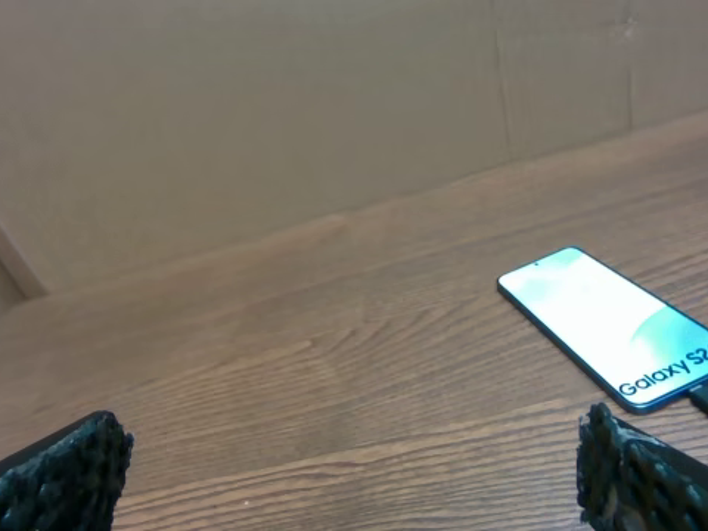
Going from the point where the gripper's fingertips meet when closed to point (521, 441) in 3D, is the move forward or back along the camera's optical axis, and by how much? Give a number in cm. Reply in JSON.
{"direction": "forward", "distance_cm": 17.6}

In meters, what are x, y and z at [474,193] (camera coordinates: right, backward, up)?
(0.140, -0.559, 0.083)

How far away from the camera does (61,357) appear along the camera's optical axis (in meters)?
0.523

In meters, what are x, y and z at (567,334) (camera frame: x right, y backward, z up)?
(0.143, -0.319, -0.046)

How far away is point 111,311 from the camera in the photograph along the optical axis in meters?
0.583

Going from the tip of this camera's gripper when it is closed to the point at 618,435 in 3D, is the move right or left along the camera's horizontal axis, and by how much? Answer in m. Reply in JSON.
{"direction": "right", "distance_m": 0.046}

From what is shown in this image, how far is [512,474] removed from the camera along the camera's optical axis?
256mm

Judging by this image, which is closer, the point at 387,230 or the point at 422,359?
the point at 422,359

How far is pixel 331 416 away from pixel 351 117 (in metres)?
0.372

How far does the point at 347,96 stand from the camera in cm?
56.3

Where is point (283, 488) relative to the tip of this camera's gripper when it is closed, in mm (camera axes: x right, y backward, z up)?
(-42, -197, -103)

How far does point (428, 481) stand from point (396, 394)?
0.237 ft

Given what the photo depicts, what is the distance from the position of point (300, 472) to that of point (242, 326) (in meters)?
0.193

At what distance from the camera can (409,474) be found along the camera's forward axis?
275mm

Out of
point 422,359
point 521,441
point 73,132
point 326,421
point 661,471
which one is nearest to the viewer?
point 661,471

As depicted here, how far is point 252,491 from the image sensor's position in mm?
297

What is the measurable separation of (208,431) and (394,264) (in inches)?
8.94

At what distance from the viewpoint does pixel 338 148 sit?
592 millimetres

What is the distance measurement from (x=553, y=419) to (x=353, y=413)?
5.00 inches

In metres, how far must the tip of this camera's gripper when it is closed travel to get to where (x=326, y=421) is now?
0.245

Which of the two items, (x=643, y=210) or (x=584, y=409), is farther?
(x=643, y=210)

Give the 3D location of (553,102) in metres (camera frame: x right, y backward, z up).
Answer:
(0.237, -0.566, 0.194)

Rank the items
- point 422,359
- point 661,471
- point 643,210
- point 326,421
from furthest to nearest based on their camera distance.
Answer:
point 643,210 → point 422,359 → point 326,421 → point 661,471

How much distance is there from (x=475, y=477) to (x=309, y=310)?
23.2 centimetres

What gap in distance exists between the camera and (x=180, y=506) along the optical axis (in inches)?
11.97

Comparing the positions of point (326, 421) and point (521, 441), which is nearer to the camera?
point (521, 441)

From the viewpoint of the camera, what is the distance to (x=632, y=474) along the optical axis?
78 mm
